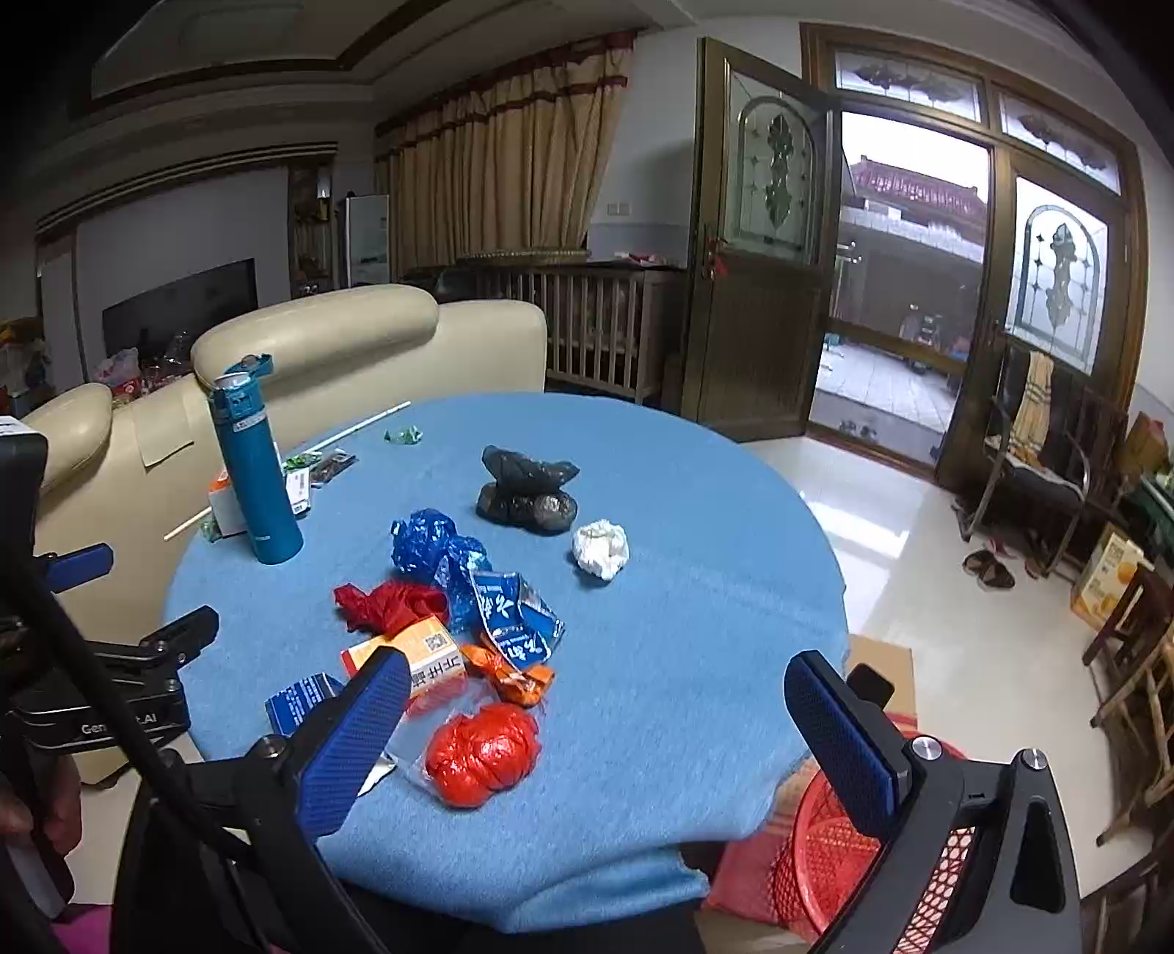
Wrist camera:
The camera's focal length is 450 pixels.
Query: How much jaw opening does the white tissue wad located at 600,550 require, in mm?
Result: ~59 mm
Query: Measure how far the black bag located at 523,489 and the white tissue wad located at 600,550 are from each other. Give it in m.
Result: ~0.115 m
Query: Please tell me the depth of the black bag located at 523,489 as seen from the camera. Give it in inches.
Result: ~18.9 in
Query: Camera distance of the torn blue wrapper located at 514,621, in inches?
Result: ~13.6 in
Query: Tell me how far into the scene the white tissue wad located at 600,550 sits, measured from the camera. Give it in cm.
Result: ~42.9 cm
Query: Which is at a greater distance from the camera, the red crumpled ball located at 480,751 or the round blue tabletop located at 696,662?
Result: the round blue tabletop
